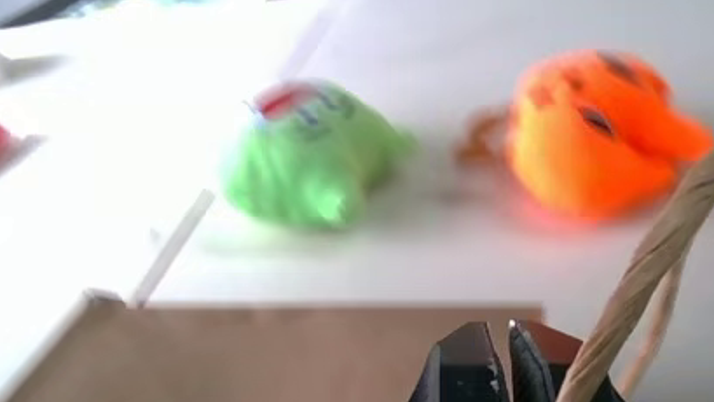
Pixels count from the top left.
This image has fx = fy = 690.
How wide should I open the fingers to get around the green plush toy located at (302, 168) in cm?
6.3
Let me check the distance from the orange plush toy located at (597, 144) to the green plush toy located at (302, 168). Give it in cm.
12.8
